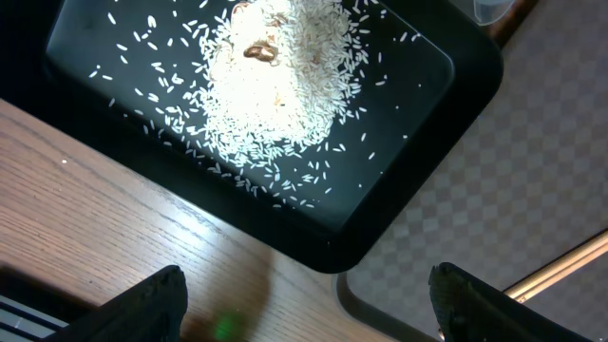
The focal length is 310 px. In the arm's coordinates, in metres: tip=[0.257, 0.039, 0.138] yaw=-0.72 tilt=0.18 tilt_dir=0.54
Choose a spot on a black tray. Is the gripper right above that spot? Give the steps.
Black tray: at (326, 236)
Going straight down, the gripper lands at: (295, 160)
Offset right in the picture: about 0.025 m
Offset up in the picture: about -0.063 m
Picture right, in the arm's axes = (cos(yaw), sin(yaw)) = (cos(-0.72), sin(-0.72)) = (0.752, -0.659)
Picture up, in the arm's axes = (-sin(yaw), cos(yaw)) = (0.659, 0.752)
Move = offset right * picture right + offset up * picture up = 0.025 * (0.752, -0.659) + (-0.063) * (0.659, 0.752) = (-0.023, -0.064) m
Goal = tip + move = (0.257, 0.039) + (-0.023, -0.064) = (0.234, -0.025) m
Distance to move = sqrt((-0.023)^2 + (-0.064)^2) = 0.068 m
Lined up (within 0.02 m)? 0.068 >= 0.02, so no
